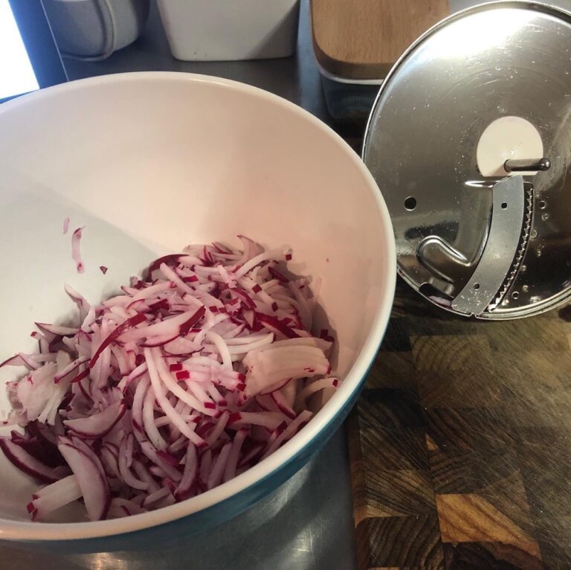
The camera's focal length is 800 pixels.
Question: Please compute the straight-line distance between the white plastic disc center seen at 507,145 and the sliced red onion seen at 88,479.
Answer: 29.5 cm

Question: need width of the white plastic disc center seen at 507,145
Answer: 3.6 cm

